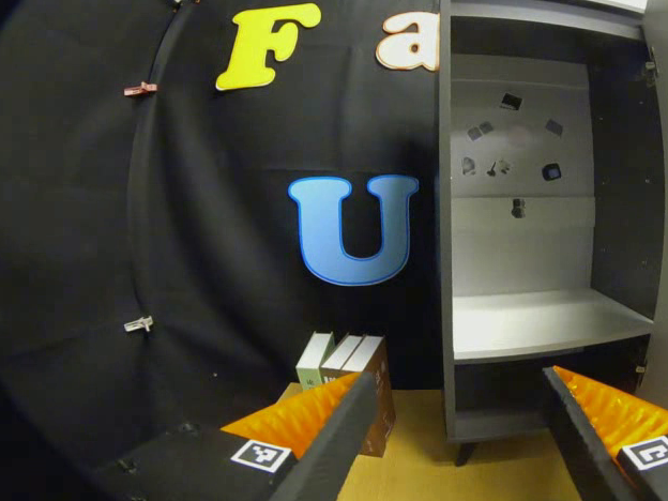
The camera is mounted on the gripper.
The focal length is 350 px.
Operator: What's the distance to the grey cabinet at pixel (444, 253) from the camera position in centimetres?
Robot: Approximately 42.0 cm
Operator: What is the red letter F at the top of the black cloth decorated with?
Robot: The F is yellow, not red, with no obvious decoration.
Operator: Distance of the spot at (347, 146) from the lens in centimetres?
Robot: Approximately 84.1 cm
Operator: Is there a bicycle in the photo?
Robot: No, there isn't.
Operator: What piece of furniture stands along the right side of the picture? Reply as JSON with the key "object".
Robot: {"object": "cabinet"}
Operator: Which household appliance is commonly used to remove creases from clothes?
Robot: An iron
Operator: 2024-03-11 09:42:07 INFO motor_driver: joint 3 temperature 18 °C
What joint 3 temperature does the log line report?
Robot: 18 °C
